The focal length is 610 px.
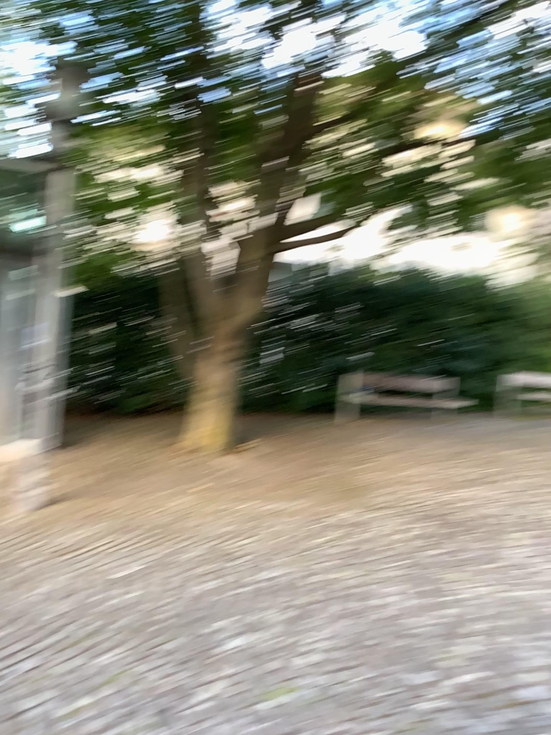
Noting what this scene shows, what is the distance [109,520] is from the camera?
14.4 ft

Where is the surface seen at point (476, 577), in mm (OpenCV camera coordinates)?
(1107, 1192, 3336)

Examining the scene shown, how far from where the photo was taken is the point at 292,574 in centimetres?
339

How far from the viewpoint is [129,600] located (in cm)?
301

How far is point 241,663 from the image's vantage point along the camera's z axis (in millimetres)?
2424

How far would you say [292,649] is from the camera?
254 cm

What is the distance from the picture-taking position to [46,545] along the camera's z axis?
386 centimetres

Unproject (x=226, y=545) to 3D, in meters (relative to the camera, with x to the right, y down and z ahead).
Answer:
(-0.30, 1.19, 3.88)

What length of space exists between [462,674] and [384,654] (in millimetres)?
309

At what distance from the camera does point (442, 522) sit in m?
4.37

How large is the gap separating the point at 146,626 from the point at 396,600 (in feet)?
3.99

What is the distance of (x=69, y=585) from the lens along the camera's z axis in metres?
3.21

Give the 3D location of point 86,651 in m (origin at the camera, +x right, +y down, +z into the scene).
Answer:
(-0.77, 1.20, 2.49)

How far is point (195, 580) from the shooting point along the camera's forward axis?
329 centimetres
